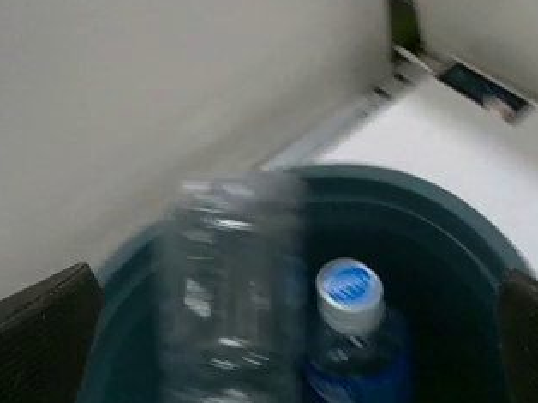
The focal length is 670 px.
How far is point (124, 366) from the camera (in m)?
0.34
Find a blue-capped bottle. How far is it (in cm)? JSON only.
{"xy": [360, 343], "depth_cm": 35.9}
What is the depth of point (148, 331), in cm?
35.1
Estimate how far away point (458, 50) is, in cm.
70.5
